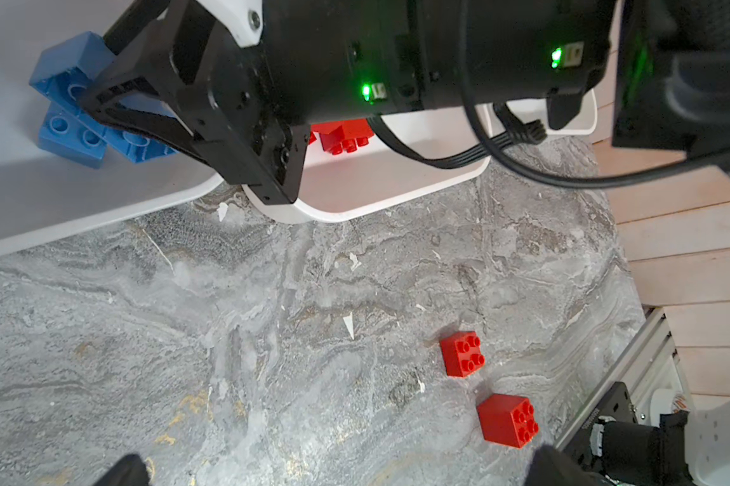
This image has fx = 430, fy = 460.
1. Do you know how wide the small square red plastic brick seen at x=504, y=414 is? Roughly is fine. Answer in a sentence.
Measured across, the small square red plastic brick seen at x=504, y=414 comes to 5 centimeters.
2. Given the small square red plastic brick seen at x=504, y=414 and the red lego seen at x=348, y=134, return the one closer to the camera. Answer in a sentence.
In the depth comparison of the small square red plastic brick seen at x=504, y=414 and the red lego seen at x=348, y=134, the closer one is the red lego.
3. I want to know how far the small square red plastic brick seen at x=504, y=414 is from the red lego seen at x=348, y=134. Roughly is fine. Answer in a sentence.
The Euclidean distance from the small square red plastic brick seen at x=504, y=414 to the red lego seen at x=348, y=134 measures 27 centimeters.
